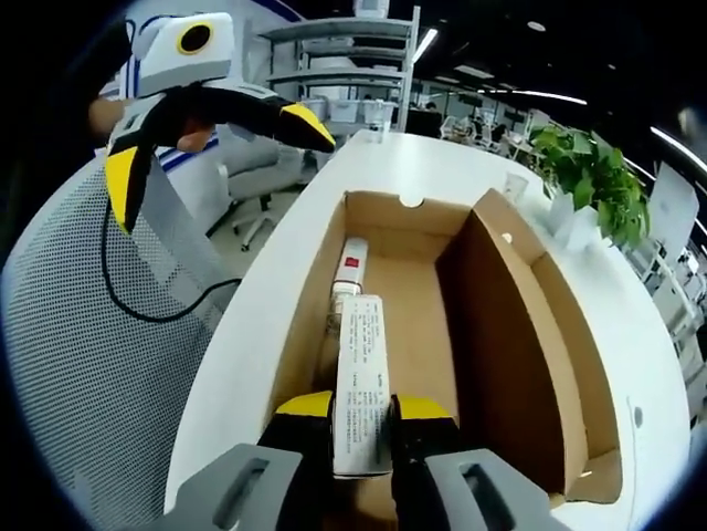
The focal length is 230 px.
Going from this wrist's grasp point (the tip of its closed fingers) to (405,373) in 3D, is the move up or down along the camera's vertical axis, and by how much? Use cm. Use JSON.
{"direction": "down", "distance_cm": 2.2}

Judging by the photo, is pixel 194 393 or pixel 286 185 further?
pixel 286 185

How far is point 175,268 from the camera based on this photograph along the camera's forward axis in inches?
7.33

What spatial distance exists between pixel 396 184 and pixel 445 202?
0.30 metres

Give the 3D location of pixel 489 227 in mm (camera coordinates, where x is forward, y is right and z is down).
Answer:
(245, 150, -69)

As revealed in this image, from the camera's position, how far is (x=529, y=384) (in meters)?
0.12

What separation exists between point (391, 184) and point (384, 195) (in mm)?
296

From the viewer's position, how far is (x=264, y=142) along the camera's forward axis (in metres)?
1.41

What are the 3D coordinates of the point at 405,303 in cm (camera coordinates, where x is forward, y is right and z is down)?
(24.9, 4.5, 2.0)

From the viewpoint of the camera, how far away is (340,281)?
0.23 metres

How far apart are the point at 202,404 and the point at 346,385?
0.15m

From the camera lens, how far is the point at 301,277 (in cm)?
27.4

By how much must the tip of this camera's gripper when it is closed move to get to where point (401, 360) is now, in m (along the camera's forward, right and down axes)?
(0.075, 0.023, 0.013)

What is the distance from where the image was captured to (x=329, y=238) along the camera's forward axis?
0.657 ft

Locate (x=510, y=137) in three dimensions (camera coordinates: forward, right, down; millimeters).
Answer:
(3824, 3400, -3412)

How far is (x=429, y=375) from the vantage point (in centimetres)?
19.2

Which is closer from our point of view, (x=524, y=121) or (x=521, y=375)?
(x=521, y=375)

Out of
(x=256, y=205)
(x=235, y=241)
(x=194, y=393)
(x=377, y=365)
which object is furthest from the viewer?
(x=256, y=205)

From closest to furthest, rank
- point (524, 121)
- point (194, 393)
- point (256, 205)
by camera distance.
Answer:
1. point (194, 393)
2. point (256, 205)
3. point (524, 121)

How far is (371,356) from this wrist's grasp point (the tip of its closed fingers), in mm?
17

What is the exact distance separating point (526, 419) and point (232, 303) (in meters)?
0.29

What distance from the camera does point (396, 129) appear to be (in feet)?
5.52

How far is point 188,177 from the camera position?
120.8 centimetres

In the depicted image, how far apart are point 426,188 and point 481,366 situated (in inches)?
17.86

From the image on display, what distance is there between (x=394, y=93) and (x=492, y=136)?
7.630 ft

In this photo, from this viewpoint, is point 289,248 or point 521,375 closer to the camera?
point 521,375

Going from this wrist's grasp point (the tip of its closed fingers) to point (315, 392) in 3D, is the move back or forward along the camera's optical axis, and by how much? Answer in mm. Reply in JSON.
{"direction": "forward", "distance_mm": 47}
